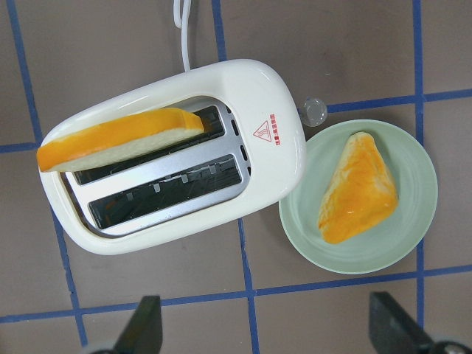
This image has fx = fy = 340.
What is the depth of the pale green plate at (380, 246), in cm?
42.9
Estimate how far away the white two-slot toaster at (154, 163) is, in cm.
28.1
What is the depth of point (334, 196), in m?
0.412
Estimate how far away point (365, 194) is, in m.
0.398
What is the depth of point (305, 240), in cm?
45.2
